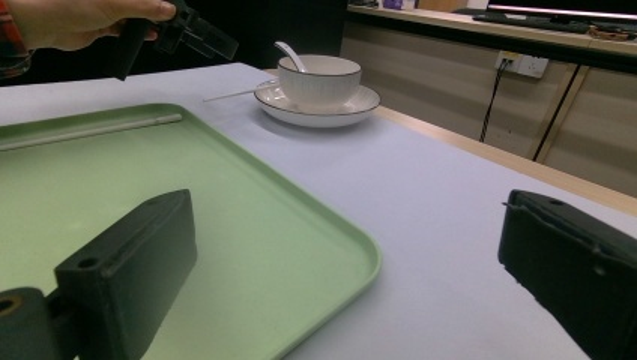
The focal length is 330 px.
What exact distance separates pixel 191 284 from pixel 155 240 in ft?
0.498

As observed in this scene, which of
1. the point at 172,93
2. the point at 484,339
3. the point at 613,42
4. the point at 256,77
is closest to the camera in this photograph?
the point at 484,339

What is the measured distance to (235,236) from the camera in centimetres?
24.3

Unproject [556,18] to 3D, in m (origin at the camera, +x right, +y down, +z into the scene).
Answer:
(1.072, -0.724, 1.456)

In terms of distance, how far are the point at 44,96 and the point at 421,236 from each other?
0.536m

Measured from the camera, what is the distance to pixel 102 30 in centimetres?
35.8

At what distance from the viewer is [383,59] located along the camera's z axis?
1660 mm

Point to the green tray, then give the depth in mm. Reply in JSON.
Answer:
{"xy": [226, 209], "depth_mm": 268}

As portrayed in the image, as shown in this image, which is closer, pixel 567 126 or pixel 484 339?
pixel 484 339

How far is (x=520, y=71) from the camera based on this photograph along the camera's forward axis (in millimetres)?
1254

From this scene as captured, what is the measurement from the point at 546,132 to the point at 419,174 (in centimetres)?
125.4

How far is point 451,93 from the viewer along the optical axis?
148.8 centimetres

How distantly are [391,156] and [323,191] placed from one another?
0.112 metres

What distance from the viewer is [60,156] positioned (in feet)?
1.058

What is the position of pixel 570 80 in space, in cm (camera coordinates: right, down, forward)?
(92.1, -36.3, 118.4)

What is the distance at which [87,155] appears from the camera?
1.074 feet

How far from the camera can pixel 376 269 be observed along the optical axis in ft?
0.699

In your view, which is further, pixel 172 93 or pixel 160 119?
pixel 172 93
